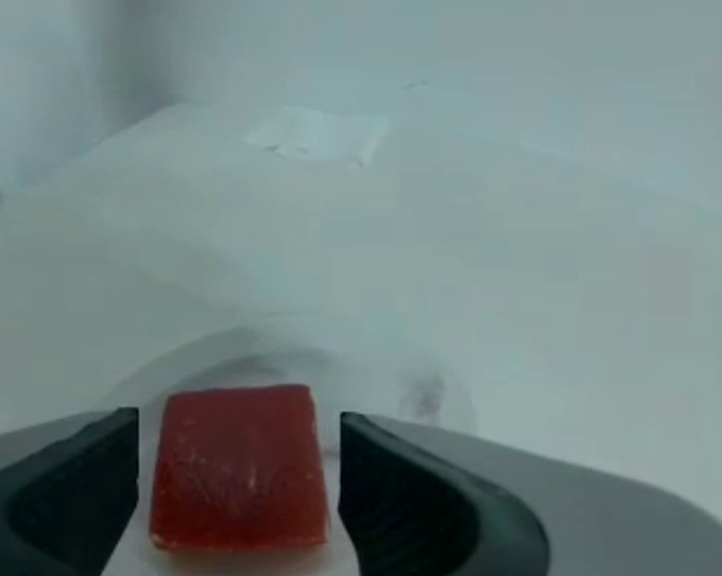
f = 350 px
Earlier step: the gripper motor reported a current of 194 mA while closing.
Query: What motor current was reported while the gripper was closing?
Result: 194 mA
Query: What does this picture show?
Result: It shows a red block between a gripper's dark fingers, over a pale surface with a round white dish.
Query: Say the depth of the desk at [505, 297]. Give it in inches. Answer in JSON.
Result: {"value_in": 8.7}
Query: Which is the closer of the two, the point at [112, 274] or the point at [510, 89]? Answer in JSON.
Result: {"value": "point at [112, 274]"}
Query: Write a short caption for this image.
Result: Red block between gripper fingers
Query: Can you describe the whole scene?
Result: A red, squarish block sits between the two dark fingers of a gripper, above what looks like a round white dish. The surface around it is pale and mostly bare, with a small white piece of something like paper or cloth lying farther back. The view is hazy and slightly blurred.
